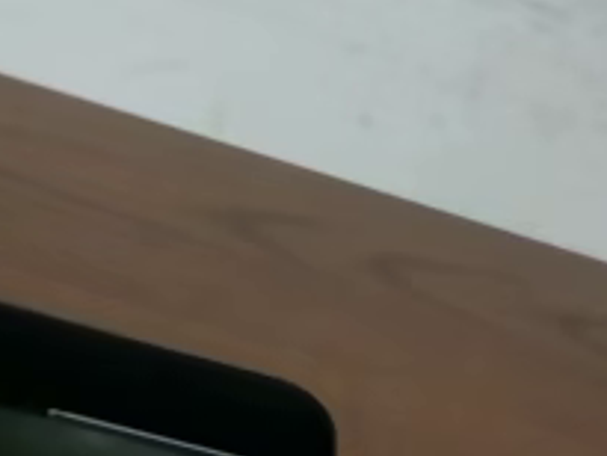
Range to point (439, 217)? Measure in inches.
23.8

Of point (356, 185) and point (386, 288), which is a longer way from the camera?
point (356, 185)

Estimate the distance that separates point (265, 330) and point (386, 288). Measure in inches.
3.6

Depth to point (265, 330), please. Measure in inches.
17.3

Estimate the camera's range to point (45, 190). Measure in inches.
19.2

